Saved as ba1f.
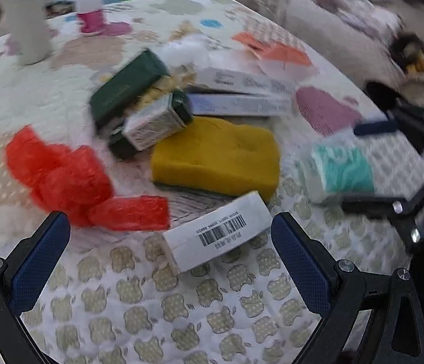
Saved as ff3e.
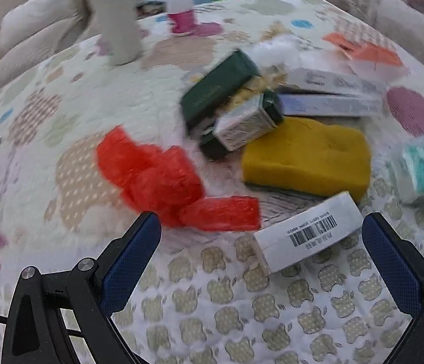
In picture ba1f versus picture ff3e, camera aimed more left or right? Right.
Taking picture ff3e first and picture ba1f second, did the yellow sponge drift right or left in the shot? Left.
